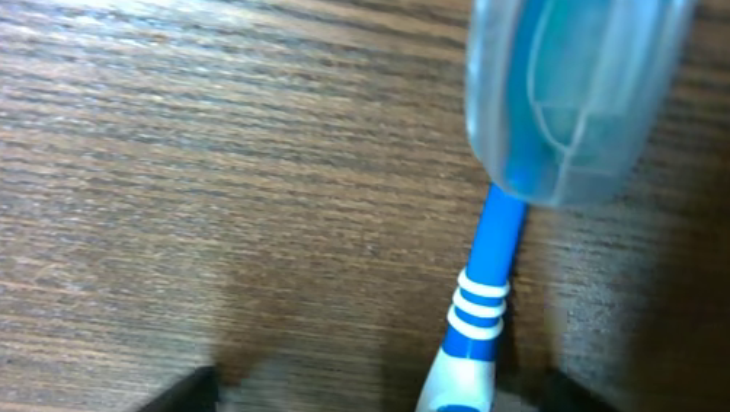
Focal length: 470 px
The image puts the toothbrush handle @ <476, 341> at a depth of 3.1 in.
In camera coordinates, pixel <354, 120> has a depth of 2.8 in.
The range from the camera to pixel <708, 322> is 3.3 in.
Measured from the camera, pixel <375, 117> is 2.8 in away.
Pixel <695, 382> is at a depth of 3.6 in.
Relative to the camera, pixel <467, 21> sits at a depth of 2.5 in.
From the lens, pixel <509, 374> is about 3.7 in away.
